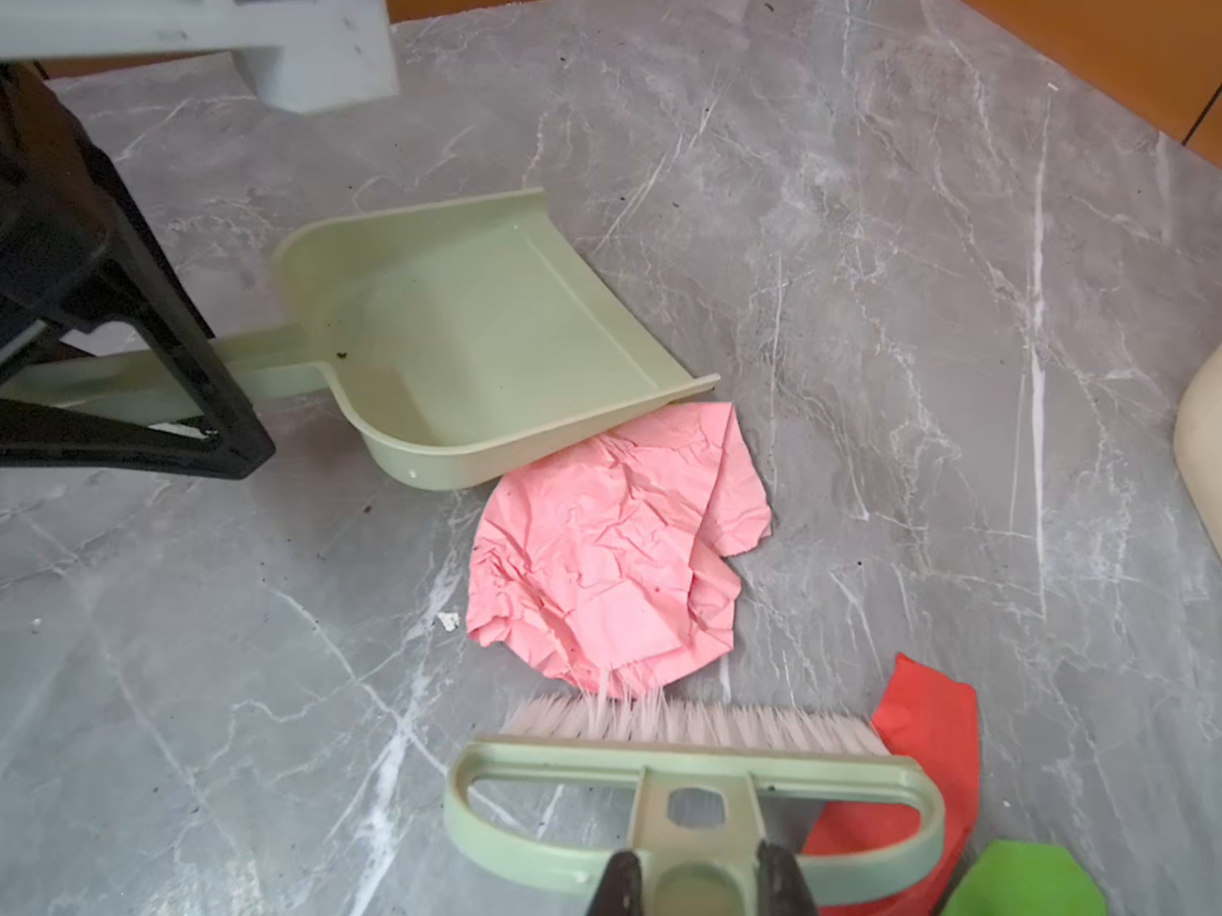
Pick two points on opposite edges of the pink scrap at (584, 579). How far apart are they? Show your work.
Actual size ≈ 11.2 cm
Edge pixels: (468, 628), (766, 503)
Size in pixels = √((766 - 468)² + (628 - 503)²) = 323 px
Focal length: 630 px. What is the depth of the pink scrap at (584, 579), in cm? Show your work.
Distance from the camera = focal length · actual size / size in pixels = 630 · 11.2 / 323 = 21.8 cm
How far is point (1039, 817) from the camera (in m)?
0.192
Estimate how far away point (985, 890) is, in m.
0.167
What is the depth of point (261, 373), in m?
0.184
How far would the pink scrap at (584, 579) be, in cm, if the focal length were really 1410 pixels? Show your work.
Distance from the camera = focal length · actual size / size in pixels = 1410 · 11.2 / 323 = 48.9 cm
